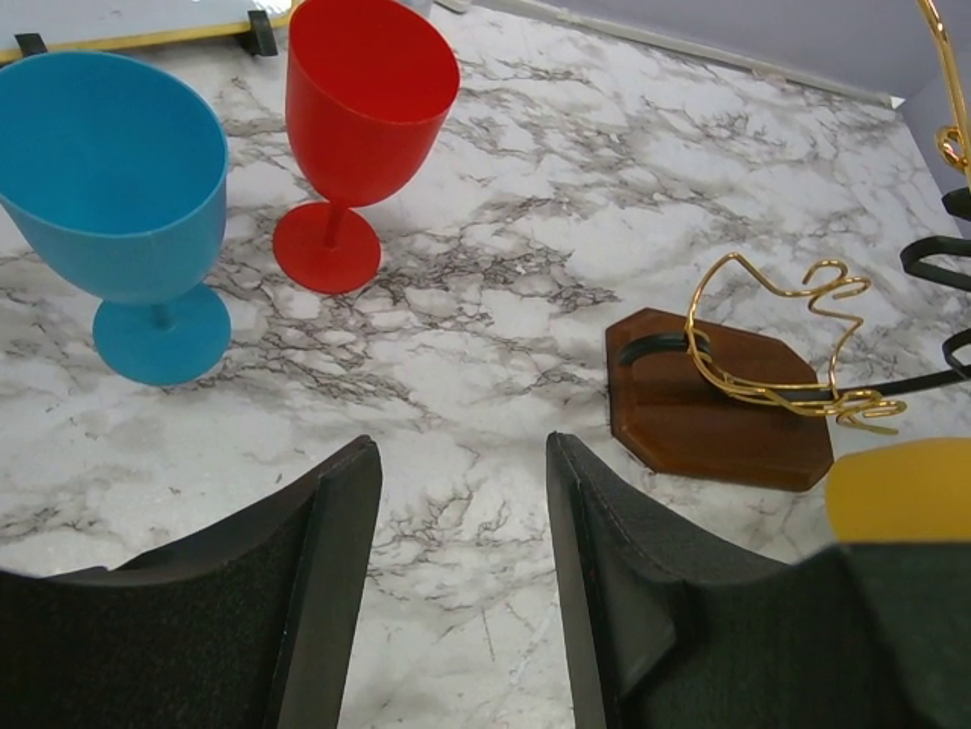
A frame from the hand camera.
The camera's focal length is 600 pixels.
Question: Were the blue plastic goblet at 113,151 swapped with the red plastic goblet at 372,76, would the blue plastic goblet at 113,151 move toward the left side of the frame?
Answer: no

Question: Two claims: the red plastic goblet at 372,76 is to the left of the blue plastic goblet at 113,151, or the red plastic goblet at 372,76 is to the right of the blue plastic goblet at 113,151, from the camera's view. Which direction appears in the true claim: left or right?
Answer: right

